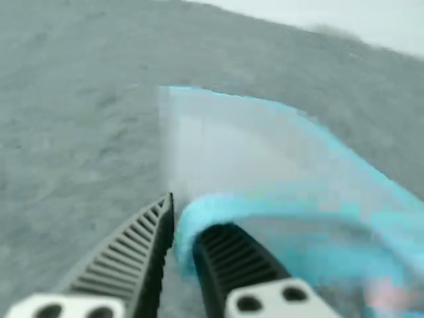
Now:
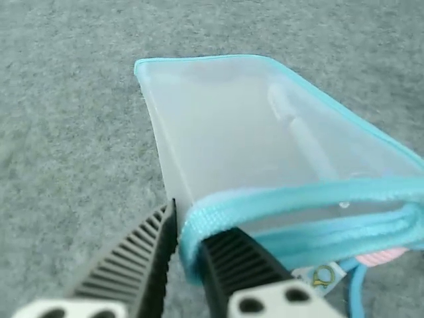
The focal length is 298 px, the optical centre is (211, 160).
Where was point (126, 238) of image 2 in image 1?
on the gripper
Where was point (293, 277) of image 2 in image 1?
on the gripper
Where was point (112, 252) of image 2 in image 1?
on the gripper
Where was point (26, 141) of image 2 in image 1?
[129, 129]
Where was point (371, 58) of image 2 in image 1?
out of view
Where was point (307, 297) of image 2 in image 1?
on the gripper
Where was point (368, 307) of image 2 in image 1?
out of view
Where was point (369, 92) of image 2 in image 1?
out of view
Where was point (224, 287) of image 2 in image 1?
on the gripper
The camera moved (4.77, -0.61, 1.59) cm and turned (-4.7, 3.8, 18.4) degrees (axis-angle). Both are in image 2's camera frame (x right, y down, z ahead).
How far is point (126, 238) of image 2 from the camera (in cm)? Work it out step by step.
In image 1: it moves with the camera, so can't triangulate
Depth ≈ 10.5 cm
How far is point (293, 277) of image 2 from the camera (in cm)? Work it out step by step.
In image 1: it moves with the camera, so can't triangulate
Depth ≈ 8.2 cm
